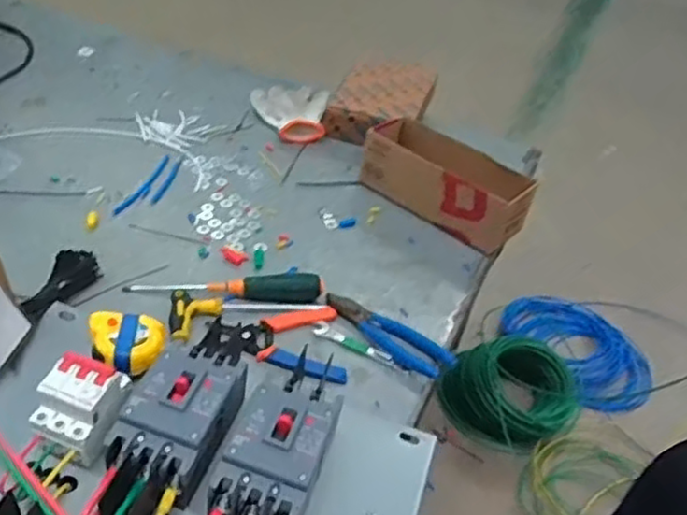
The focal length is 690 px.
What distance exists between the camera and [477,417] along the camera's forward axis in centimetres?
124.9

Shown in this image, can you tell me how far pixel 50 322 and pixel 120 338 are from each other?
96mm

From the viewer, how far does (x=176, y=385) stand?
571 millimetres

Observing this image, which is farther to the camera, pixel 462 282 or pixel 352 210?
pixel 352 210

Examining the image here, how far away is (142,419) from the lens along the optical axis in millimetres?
552

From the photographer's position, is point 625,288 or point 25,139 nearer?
point 25,139

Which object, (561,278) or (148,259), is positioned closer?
(148,259)

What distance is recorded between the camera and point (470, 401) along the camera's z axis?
4.118 feet

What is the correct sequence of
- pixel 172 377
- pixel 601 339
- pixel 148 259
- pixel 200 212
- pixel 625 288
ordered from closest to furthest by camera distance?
pixel 172 377 → pixel 148 259 → pixel 200 212 → pixel 601 339 → pixel 625 288

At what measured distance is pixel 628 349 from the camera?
57.59 inches

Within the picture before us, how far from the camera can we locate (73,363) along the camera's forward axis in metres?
0.574

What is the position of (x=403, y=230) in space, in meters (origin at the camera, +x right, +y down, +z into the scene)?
(0.079, -0.036, 0.945)

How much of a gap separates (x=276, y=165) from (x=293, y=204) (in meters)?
0.103

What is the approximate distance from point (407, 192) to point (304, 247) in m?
0.174

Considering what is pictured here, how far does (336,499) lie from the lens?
0.605 m

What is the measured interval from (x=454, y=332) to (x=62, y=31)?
3.195 ft

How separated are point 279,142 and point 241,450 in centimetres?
63.9

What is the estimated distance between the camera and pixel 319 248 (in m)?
0.901

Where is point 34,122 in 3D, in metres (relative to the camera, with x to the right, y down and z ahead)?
(-0.479, -0.209, 1.052)

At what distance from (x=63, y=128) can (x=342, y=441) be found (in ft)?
2.275

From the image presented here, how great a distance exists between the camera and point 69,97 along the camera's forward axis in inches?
44.10

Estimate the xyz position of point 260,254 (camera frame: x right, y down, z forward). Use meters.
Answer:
(-0.105, -0.003, 0.872)

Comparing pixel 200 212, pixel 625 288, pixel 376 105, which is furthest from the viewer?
pixel 625 288
